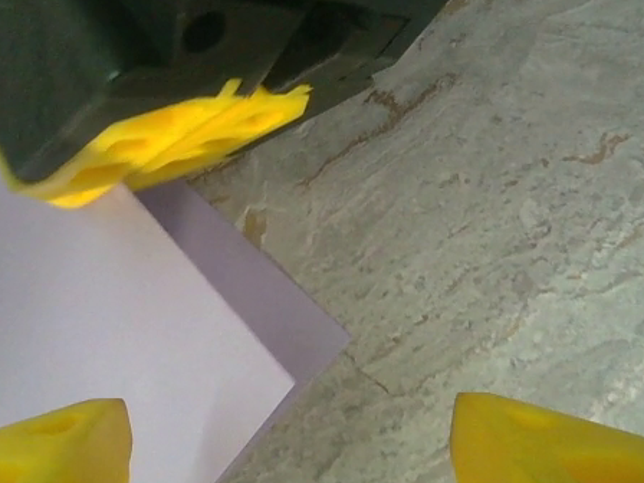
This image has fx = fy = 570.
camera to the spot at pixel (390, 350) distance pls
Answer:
138 mm
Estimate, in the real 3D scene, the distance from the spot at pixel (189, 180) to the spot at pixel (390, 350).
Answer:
66 mm
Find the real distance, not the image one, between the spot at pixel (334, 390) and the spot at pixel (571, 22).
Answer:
109 mm
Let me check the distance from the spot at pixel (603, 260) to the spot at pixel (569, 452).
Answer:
77 mm
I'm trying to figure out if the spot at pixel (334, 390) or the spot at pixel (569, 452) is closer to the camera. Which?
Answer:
The spot at pixel (569, 452)
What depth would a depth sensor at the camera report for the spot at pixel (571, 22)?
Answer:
143 mm
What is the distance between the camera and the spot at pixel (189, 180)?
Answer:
145 mm
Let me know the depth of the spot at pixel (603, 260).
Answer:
138 mm
